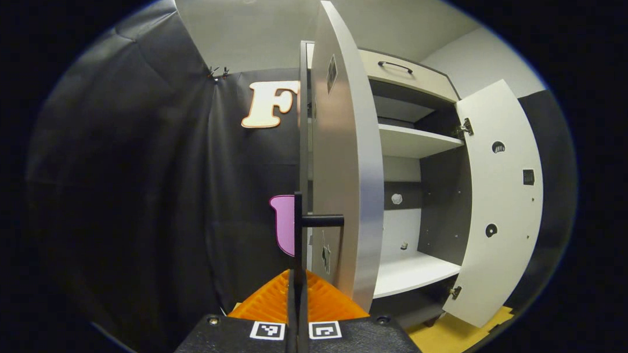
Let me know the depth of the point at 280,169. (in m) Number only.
0.772
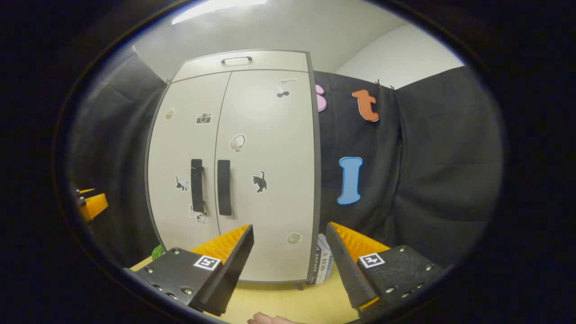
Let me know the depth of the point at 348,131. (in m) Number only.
0.814
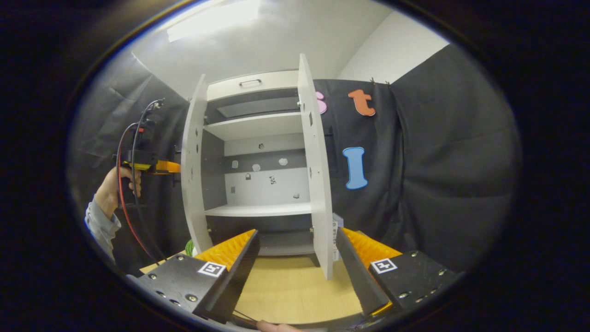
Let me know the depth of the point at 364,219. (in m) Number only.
0.873
